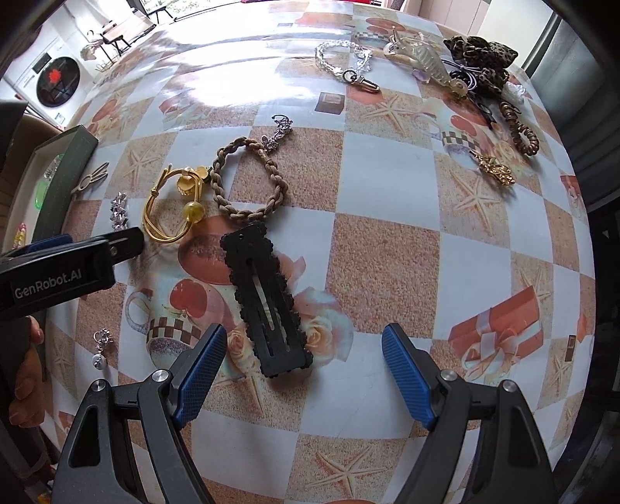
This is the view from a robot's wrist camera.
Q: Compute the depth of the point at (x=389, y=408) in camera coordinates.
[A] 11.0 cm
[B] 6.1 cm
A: [A]
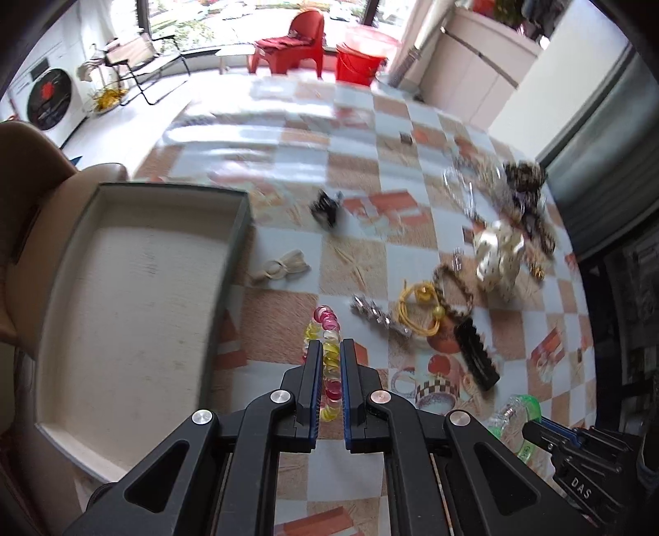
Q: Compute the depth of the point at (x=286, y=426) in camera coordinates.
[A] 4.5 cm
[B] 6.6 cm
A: [B]
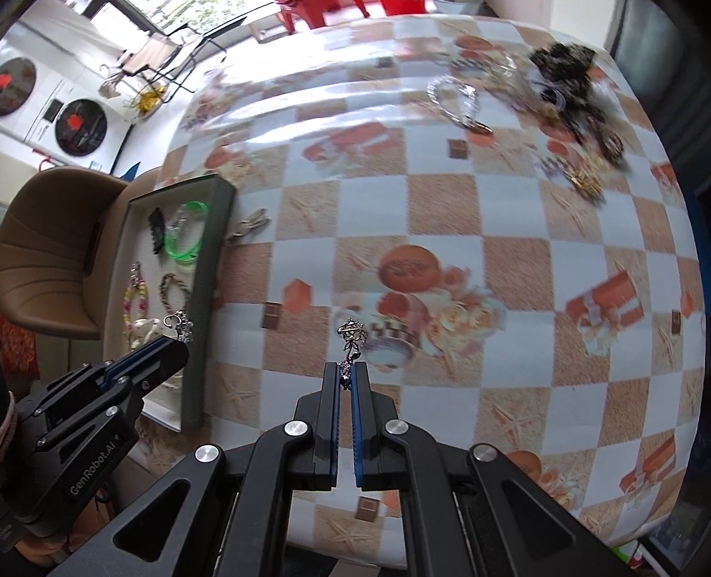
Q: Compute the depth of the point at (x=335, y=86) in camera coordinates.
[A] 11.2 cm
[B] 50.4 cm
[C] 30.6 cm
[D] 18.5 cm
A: [C]
